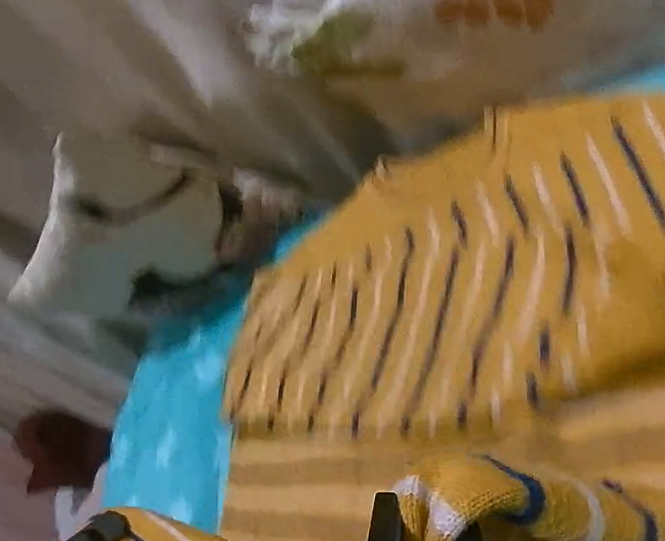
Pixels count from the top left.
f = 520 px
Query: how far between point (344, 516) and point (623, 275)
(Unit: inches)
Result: roughly 8.1 inches
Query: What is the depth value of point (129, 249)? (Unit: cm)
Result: roughly 51.3 centimetres
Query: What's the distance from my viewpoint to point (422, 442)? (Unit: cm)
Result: roughly 25.9 centimetres
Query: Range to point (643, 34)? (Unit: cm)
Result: roughly 27.2 centimetres
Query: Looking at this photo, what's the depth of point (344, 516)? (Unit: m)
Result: roughly 0.279 metres
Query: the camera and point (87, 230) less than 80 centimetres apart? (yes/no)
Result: yes
